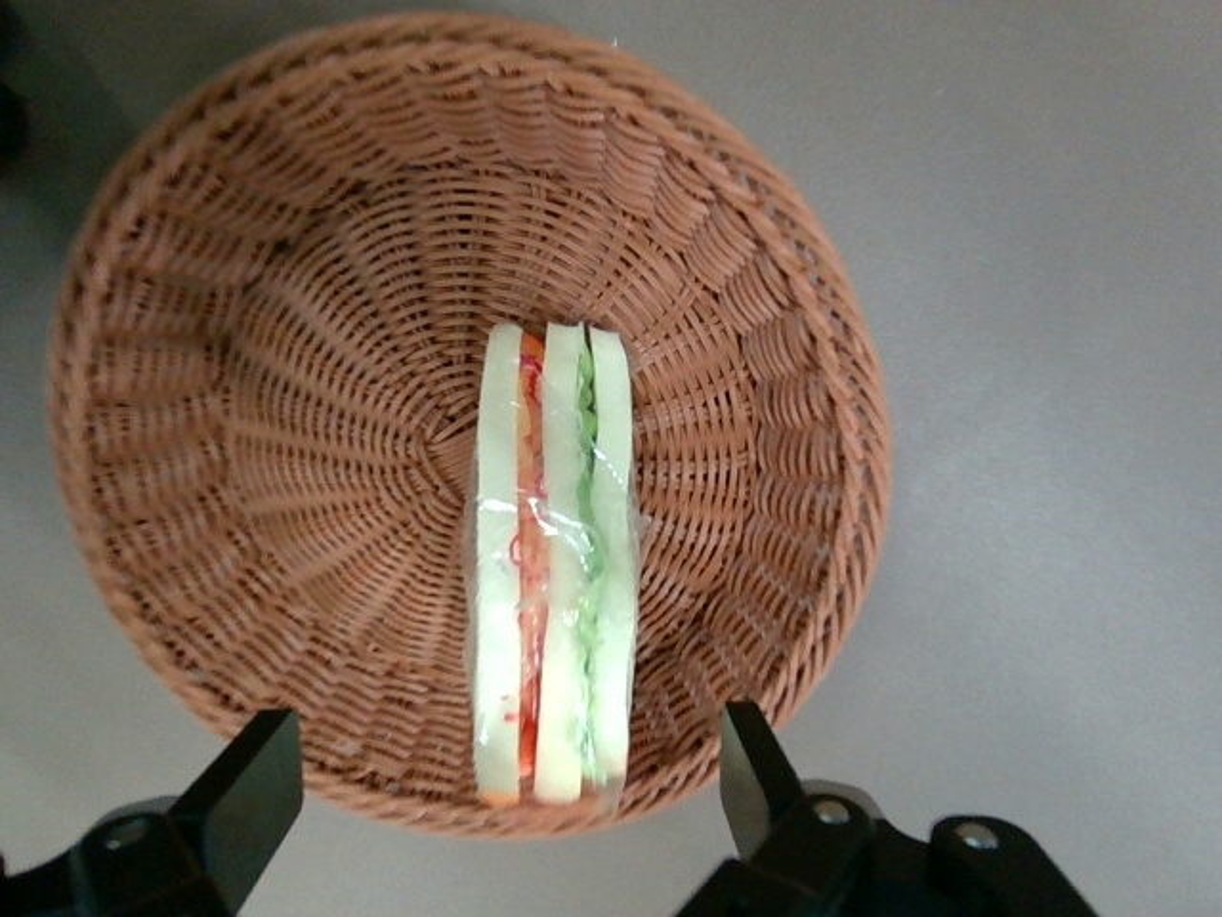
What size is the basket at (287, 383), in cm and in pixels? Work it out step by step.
Actual size: about 28.7 cm
Edge pixels: (141, 141), (795, 707)
Size in pixels = sqrt((795 - 141)^2 + (707 - 141)^2) = 865 px
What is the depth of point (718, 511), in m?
0.294
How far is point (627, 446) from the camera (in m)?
0.243
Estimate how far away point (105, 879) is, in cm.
9.3
